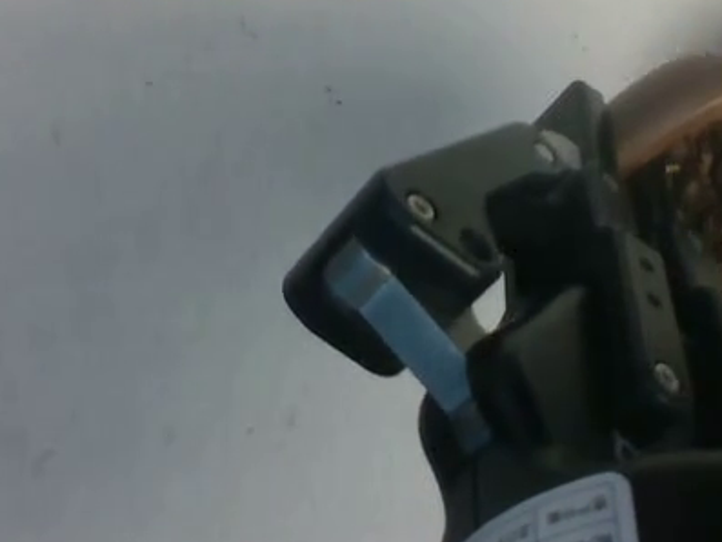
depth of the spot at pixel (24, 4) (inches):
14.2
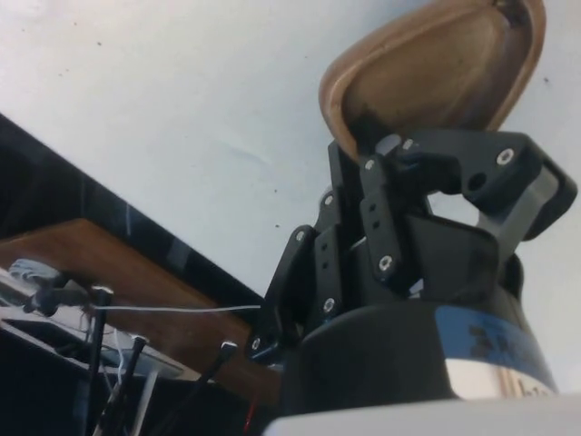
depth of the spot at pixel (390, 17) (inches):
12.0
